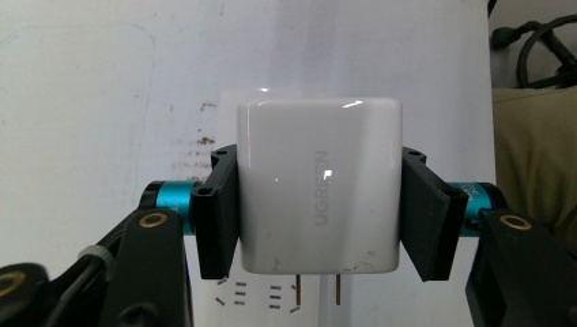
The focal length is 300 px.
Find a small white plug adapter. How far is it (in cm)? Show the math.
Location: (321, 147)
Opposite edges: (319, 100), (319, 273)
Size in pixels = 273 - 100 = 173 px
True size ≈ 4.5 cm
Depth = focal length · true size / size in pixels = 300 · 4.5 / 173 = 7.8 cm
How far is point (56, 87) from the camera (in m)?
0.290
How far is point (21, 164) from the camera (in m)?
0.280
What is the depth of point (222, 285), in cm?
21.1
